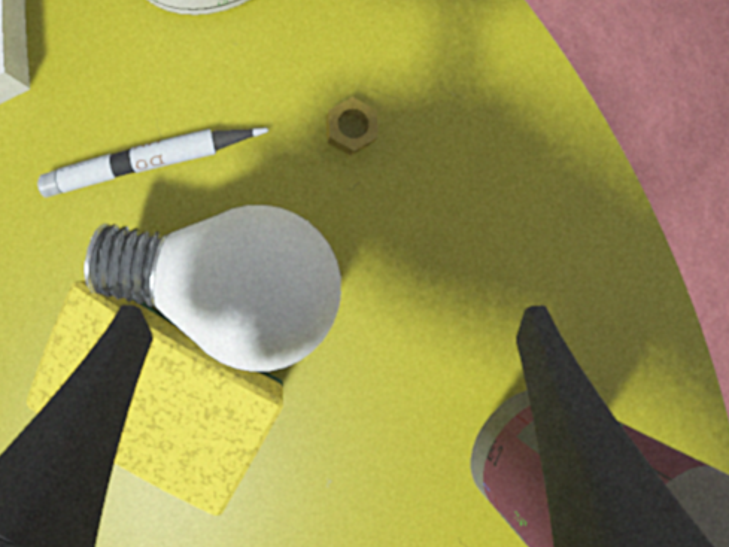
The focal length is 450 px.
Input: Work out which of the point at [233, 164] and the sponge at [173, 406] is closer to the camera. Tell me briefly.
Output: Going with the sponge at [173, 406].
Input: Determine whether the pen at [140, 160] or the bottle at [711, 508] is closer to the camera. Tell me briefly.
Output: The bottle is closer.
Input: How much further from the lens than the bulb at [228, 282] is the point at [589, 87] in centimetres? Tell me briefly.
Output: That's about 95.9 cm.
Input: Is the point at [659, 321] nearer the camera than the nut at [360, 114] is? Return a boolean.
Output: False
Input: Give the depth of the point at [188, 169] relative to the camera. Measure in centimetres. Tell me briefly.
Output: Somewhere near 17.0 cm.
Input: Judging from the image, how far is the nut at [360, 114] from the point at [659, 321] in centimetres? Tell me briefly.
Output: That's roughly 19.5 cm.
Input: what depth is the point at [400, 190] at
Measure in centimetres. Tell me briefly.
Output: Its depth is about 18.5 cm.
